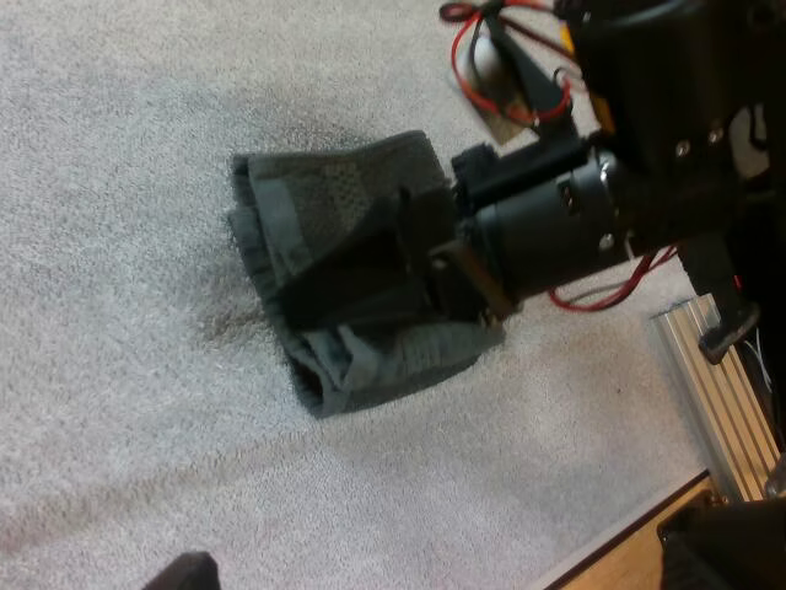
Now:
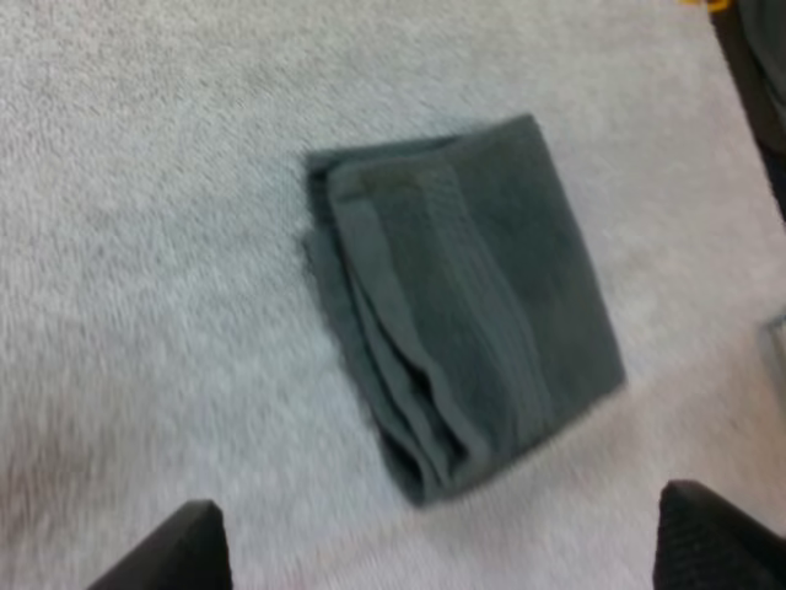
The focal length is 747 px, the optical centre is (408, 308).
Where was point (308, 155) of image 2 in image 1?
[235, 158]
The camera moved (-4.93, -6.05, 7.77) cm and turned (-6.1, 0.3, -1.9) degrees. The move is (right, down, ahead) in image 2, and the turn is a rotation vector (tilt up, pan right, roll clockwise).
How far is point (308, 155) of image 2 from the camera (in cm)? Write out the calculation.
In image 1: (235, 158)
Lens distortion: small
Without the rotation = (235, 158) rotated by (6.1, -0.3, 1.9) degrees = (232, 67)
Disparity in y = 67 - 155 = -88 px
Pixels from centre = 67 - 308 = -241 px
Depth = (focal length * move down - pixels from centre * move ahead) / disparity = (747 * (-6.05) - (-241) * 7.77) / (-88) = (-4519.35 - (-1872.57)) / (-88) = -2646.78 / (-88) = 30.1 cm
